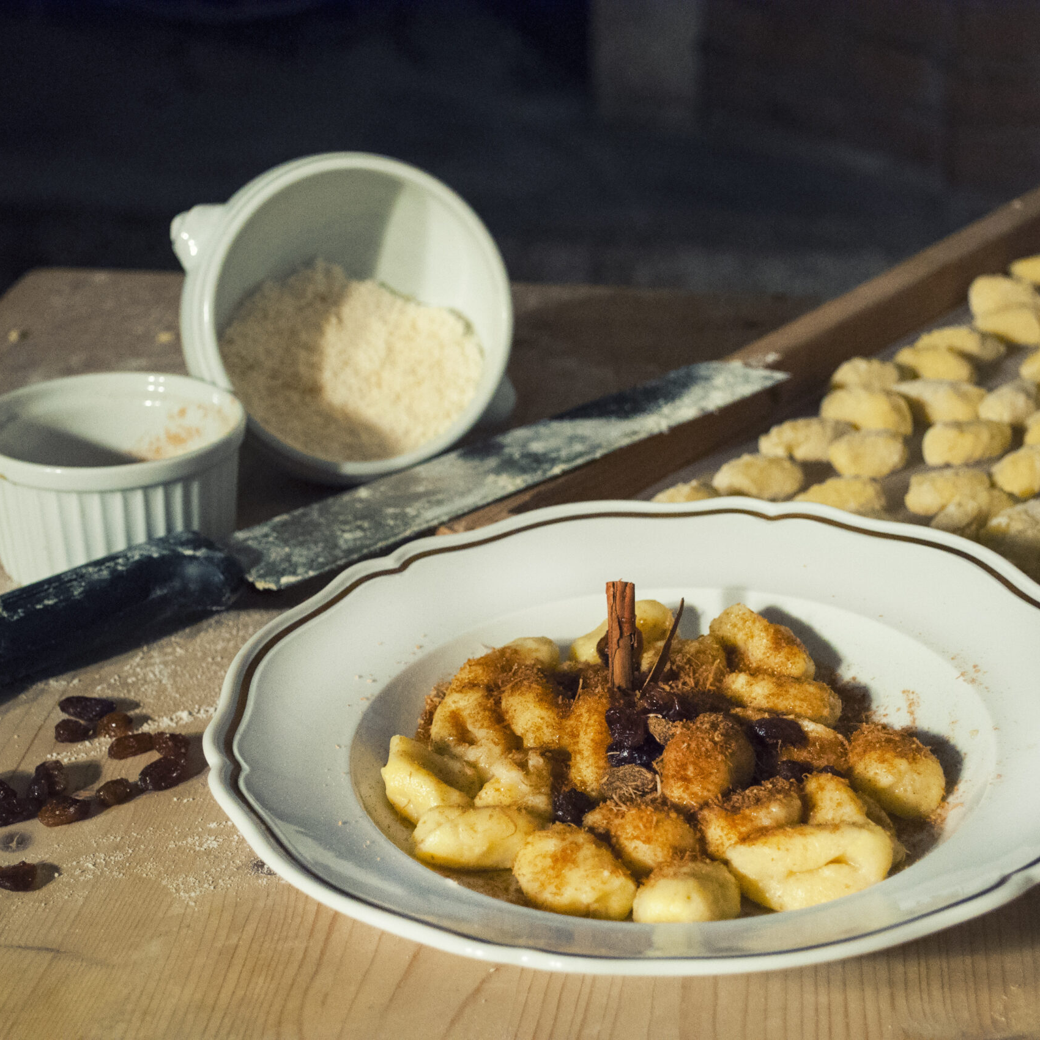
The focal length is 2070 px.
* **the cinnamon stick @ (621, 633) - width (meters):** 0.009
